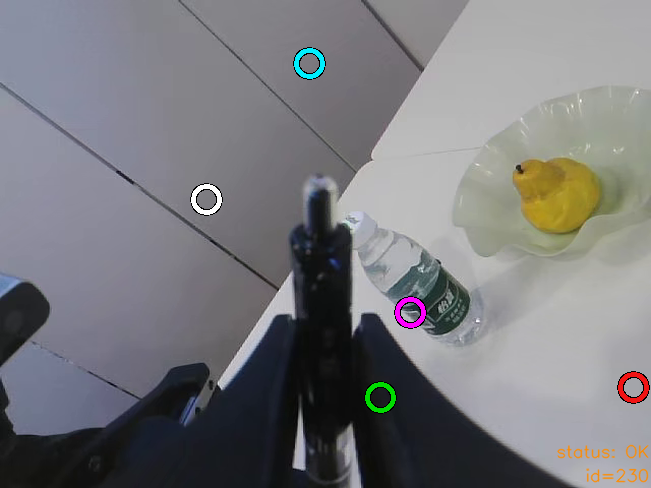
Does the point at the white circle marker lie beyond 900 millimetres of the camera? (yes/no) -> yes
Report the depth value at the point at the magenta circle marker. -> It's about 488 millimetres away.
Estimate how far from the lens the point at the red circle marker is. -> Depth: 372 millimetres.
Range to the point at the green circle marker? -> I'd estimate 83 millimetres.
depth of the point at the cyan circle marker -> The point at the cyan circle marker sits about 1224 millimetres away.
